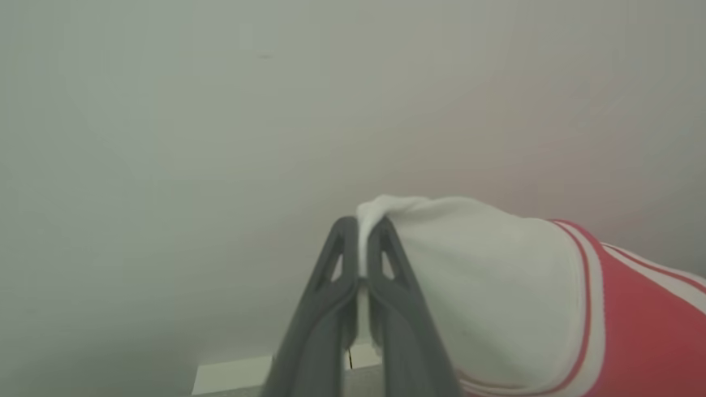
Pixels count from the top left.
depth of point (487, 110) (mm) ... 320
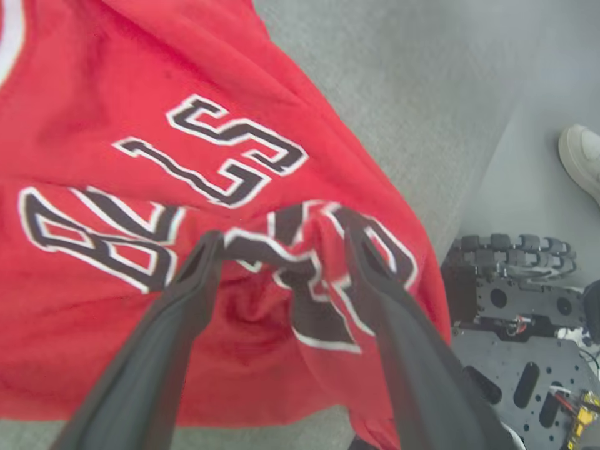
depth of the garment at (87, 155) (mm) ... 135
